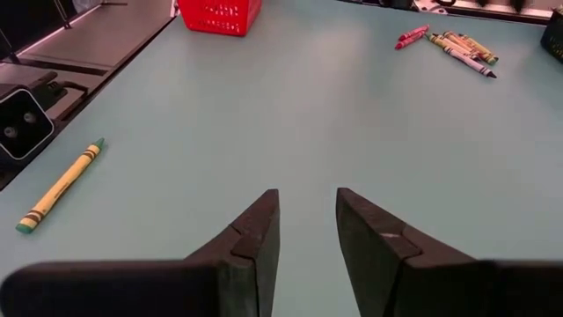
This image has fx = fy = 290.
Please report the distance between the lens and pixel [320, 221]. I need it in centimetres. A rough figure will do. about 21 cm
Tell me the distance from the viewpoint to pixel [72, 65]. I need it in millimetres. about 1816 mm
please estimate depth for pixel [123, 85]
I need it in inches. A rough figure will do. about 12 in
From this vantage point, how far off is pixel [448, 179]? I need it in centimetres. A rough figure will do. about 25 cm
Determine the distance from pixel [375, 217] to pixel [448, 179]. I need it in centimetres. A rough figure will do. about 21 cm
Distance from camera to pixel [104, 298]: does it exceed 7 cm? no
